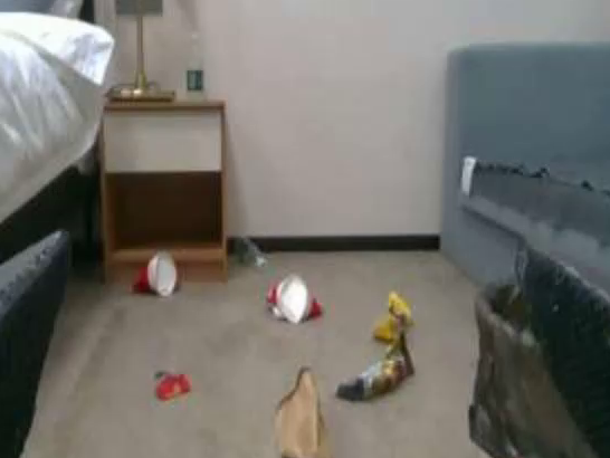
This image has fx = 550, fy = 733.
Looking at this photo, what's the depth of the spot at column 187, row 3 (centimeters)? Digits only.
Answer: 180.2
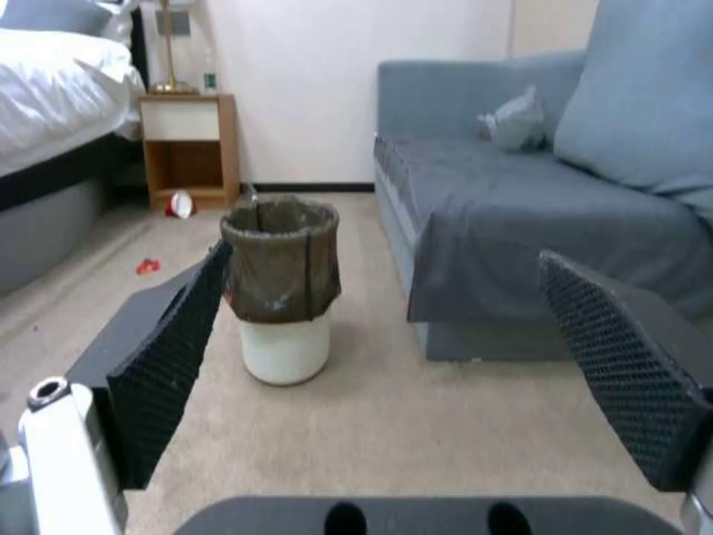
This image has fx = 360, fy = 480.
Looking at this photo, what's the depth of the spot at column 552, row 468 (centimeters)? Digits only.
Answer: 56.8
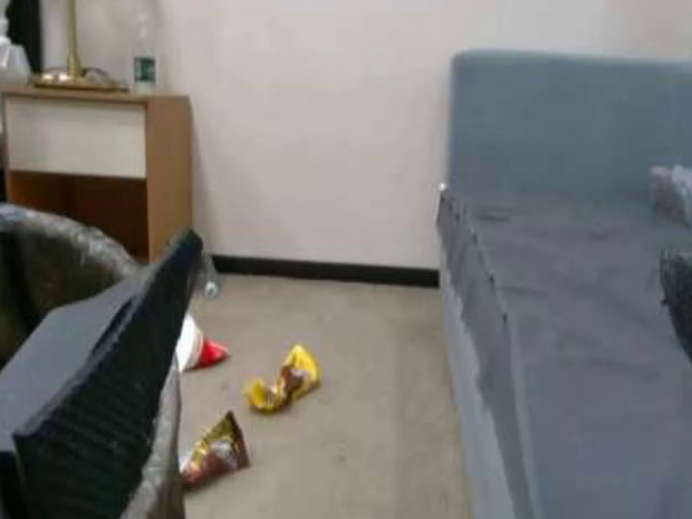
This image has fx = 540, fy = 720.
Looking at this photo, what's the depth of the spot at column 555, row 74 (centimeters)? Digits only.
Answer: 139.9
